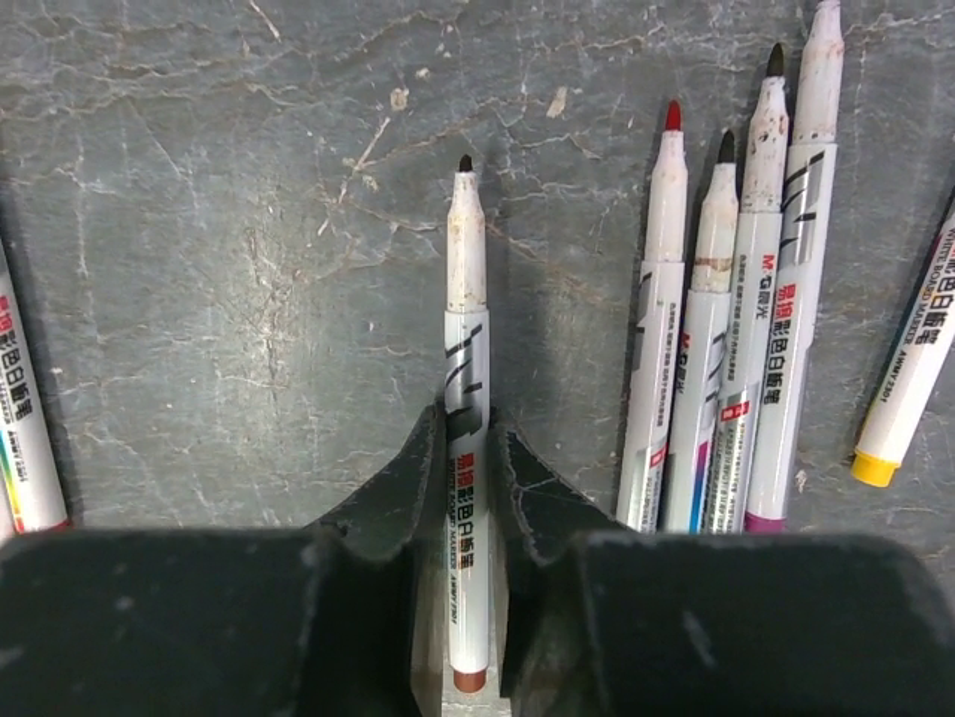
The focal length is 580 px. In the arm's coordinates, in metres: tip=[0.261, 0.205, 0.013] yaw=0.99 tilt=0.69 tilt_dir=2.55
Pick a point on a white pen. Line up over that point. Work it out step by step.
White pen: pixel (811, 165)
Going straight down, the gripper lands at: (470, 426)
Error right in the image ≈ 0.077 m
Error up in the image ≈ 0.063 m
Image right, in the arm's axes = (cos(yaw), sin(yaw)) = (cos(0.99), sin(0.99)) = (0.549, 0.836)
Image up, in the arm's axes = (-sin(yaw), cos(yaw)) = (-0.836, 0.549)
Move = error right × image right + error up × image up = 0.077 × (0.549, 0.836) + 0.063 × (-0.836, 0.549) = (-0.010, 0.099) m
Goal = tip + move = (0.261, 0.205) + (-0.010, 0.099) = (0.251, 0.304) m
Length of the move = √((-0.010)² + 0.099²) = 0.100 m
Lined up before the move (within 0.02 m)? 0.100 ≥ 0.02, so no
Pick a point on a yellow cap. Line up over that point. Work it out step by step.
Yellow cap: pixel (876, 471)
Going straight down, the gripper lands at: (470, 426)
Error right in the image ≈ 0.105 m
Error up in the image ≈ -0.012 m
Image right, in the arm's axes = (cos(yaw), sin(yaw)) = (cos(0.99), sin(0.99)) = (0.549, 0.836)
Image up, in the arm's axes = (-sin(yaw), cos(yaw)) = (-0.836, 0.549)
Move = error right × image right + error up × image up = 0.105 × (0.549, 0.836) + (-0.012) × (-0.836, 0.549) = (0.068, 0.081) m
Goal = tip + move = (0.261, 0.205) + (0.068, 0.081) = (0.329, 0.286) m
Length of the move = √(0.068² + 0.081²) = 0.106 m
Lined up before the move (within 0.02 m)? 0.106 ≥ 0.02, so no
